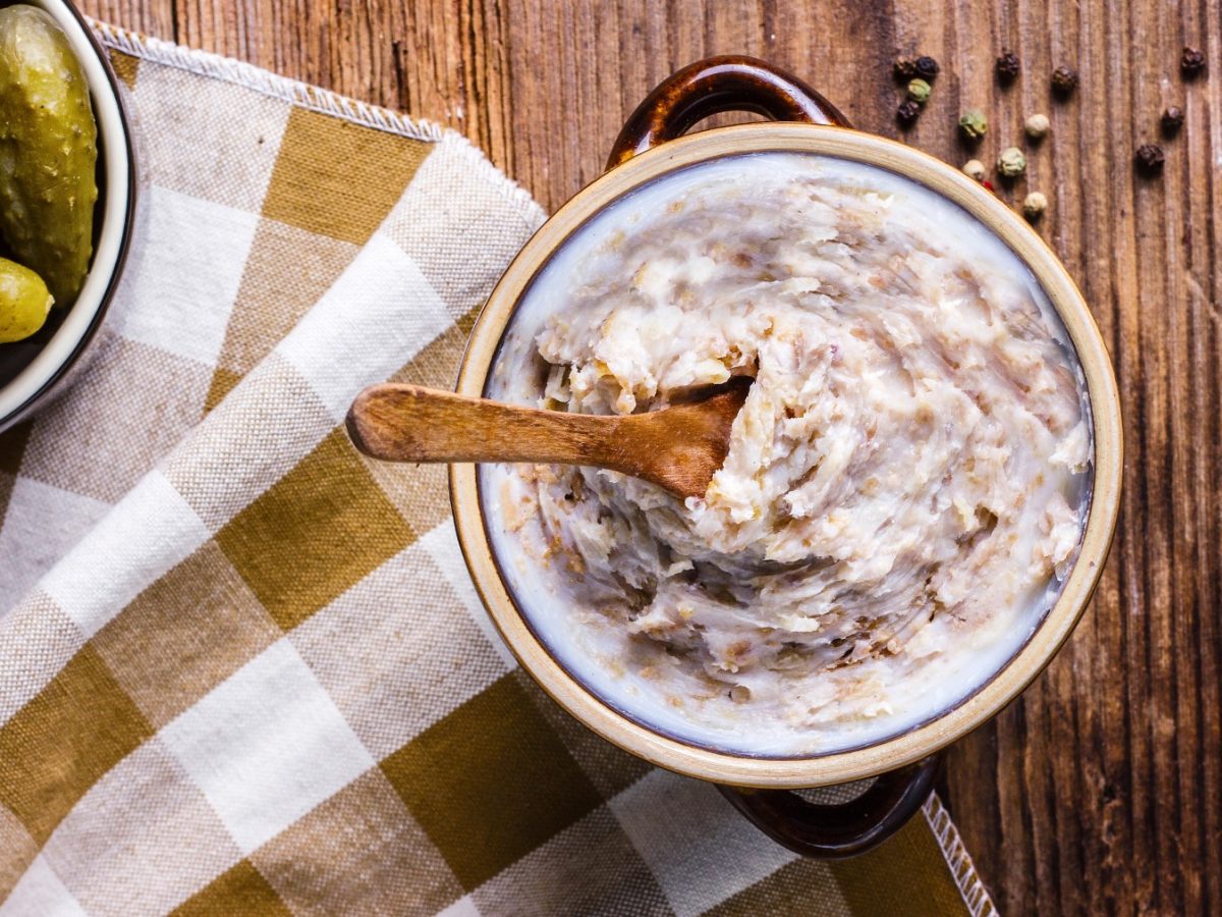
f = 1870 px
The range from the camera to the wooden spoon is 317 millimeters.
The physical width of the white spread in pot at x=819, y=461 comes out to 110 millimeters.
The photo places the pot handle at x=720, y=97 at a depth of 342 millimeters.
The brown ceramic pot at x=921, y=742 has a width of 118 millimeters.
